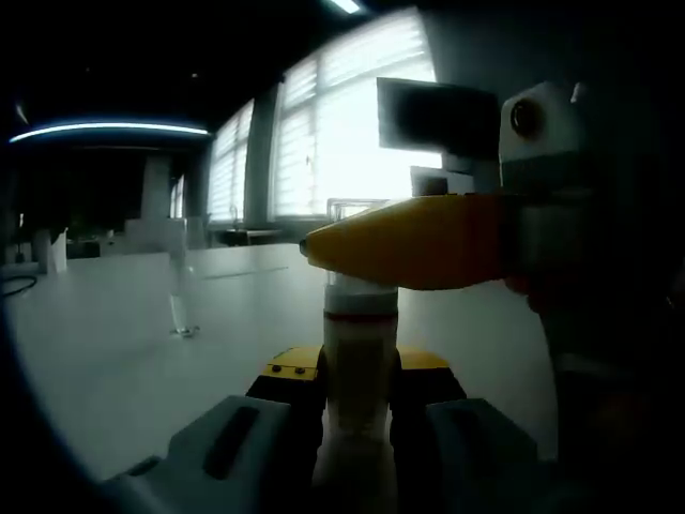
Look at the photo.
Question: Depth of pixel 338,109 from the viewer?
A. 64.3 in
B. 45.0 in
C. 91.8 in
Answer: A. 64.3 in

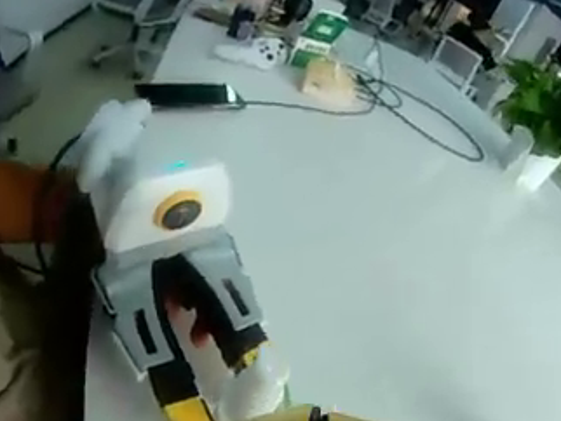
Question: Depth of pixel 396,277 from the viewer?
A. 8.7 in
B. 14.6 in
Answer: B. 14.6 in

